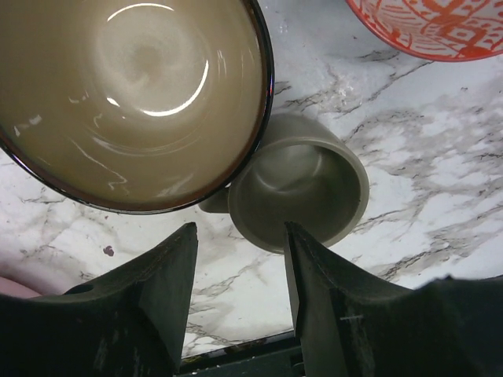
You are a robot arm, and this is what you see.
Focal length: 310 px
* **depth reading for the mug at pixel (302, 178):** 19.3 cm
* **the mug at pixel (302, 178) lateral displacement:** right: 3.7 cm
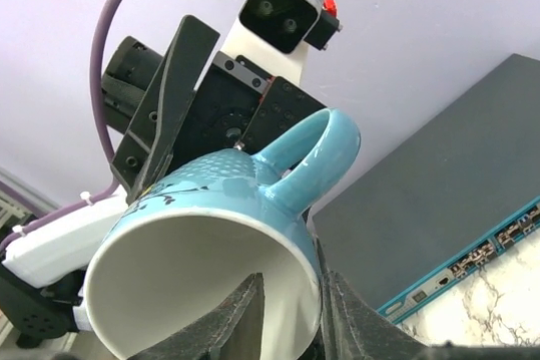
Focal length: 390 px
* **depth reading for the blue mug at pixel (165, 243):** 16.4 cm
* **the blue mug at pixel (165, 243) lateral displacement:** left: 5.5 cm
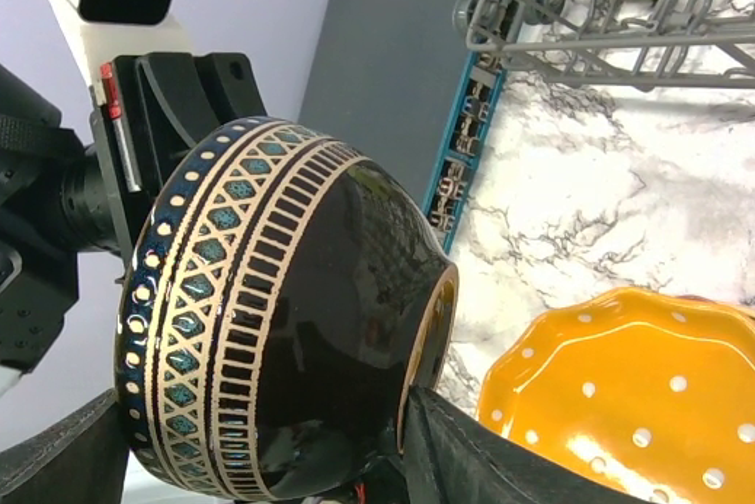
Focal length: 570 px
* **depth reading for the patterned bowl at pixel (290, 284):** 12.0 cm
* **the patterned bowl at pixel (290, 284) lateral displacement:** right: 0.4 cm
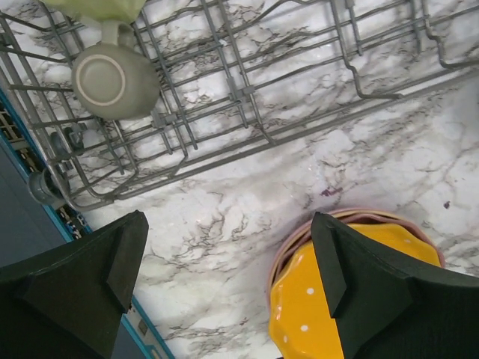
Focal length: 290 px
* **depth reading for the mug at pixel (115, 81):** 23.5 cm
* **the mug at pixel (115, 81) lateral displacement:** left: 9.5 cm
